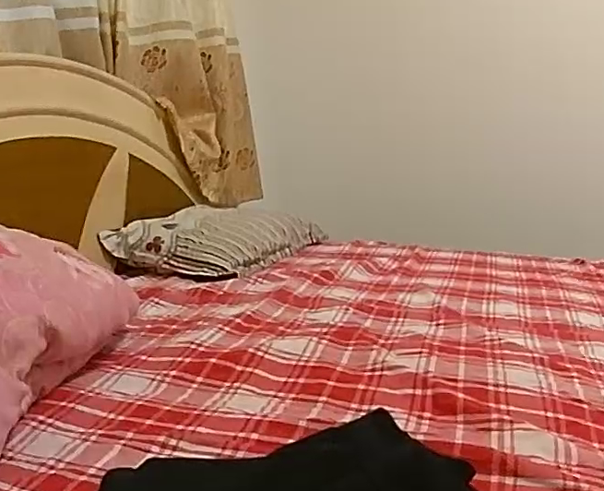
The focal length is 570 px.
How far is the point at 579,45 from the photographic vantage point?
6.623ft

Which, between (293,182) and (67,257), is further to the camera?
(293,182)

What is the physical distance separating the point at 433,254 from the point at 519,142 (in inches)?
35.30

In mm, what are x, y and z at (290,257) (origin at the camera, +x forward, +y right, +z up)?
(1434, -30, -29)

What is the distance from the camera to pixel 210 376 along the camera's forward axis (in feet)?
2.250

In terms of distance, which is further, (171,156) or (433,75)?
(433,75)

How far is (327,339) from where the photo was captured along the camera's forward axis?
0.790 m

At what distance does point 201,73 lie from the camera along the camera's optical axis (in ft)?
5.563

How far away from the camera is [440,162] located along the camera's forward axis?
213.0cm

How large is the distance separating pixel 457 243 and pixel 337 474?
182.4cm

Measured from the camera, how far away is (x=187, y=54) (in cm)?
166.0

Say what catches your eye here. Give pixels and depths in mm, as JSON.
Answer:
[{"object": "striped pillow", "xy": [212, 241], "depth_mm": 1262}, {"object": "red plaid bed", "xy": [558, 402], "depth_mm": 604}]

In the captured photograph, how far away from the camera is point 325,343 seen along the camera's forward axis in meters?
0.777

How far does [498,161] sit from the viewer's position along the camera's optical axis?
6.892 ft

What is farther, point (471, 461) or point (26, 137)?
point (26, 137)

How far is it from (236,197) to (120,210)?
58.3 centimetres

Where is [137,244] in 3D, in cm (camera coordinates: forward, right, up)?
(127.6, -37.7, 0.9)

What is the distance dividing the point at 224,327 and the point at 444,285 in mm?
498
